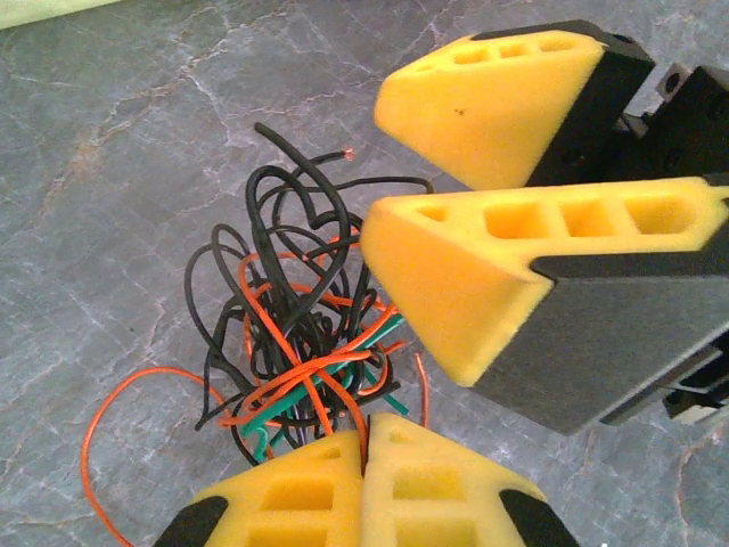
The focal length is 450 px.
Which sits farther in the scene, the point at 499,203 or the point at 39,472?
the point at 39,472

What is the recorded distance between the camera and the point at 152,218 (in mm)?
195

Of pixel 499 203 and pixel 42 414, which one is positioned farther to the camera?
pixel 42 414

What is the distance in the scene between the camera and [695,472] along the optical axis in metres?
0.246

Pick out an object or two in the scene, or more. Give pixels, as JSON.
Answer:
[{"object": "cables", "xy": [299, 325]}]

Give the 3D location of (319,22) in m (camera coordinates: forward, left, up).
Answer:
(0.237, 0.021, 0.134)

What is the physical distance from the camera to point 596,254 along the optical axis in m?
0.071

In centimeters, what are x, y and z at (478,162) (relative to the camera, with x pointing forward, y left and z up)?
(14.7, -4.0, 3.7)

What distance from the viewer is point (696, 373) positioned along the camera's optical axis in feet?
0.310

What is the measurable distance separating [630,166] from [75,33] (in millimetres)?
234

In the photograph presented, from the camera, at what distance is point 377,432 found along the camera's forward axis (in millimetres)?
79

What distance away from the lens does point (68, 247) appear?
0.184 m

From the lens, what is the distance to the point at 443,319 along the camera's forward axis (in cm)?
8.6

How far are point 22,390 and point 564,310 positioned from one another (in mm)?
194

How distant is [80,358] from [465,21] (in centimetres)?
26.8

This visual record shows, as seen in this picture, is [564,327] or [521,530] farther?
[564,327]

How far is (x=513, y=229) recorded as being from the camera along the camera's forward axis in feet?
0.287

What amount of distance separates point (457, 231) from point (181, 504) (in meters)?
0.165
